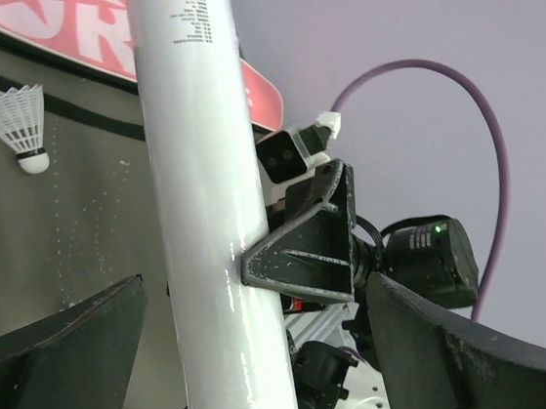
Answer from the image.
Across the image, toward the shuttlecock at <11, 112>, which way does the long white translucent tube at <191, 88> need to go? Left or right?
Left.
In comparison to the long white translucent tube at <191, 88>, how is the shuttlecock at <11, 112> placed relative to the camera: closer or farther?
Farther.
